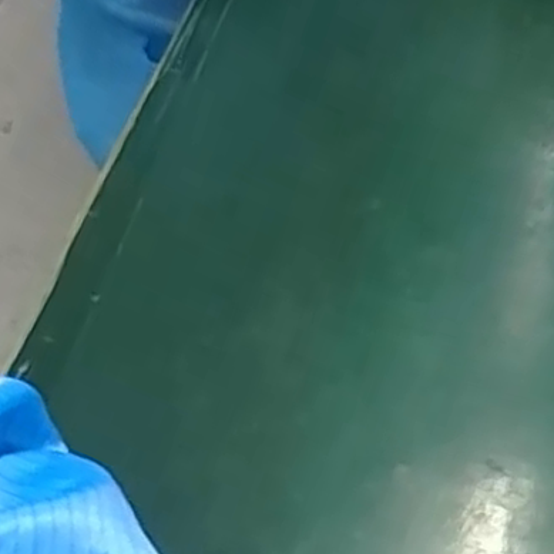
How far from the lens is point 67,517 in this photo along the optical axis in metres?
0.259

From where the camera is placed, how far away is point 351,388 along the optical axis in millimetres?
353

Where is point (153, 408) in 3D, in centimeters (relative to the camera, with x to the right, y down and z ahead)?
(-4.9, 5.2, 36.6)

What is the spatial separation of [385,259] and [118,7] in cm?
44.5

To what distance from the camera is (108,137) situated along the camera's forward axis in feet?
2.973

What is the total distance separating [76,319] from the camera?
39.2 cm

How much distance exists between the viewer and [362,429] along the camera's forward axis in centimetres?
34.1

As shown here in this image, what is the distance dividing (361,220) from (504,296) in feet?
0.267

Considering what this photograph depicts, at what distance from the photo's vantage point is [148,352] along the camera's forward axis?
0.380 m

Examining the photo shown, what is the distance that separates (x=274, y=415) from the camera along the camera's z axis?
1.162 ft

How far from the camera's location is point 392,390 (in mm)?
350

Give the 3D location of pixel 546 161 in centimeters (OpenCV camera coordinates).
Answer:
(12.2, -5.2, 41.5)

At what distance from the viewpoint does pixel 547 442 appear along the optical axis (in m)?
0.321

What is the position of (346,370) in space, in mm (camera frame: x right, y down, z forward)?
(27, 37, 358)

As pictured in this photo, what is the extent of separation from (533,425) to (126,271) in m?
0.184
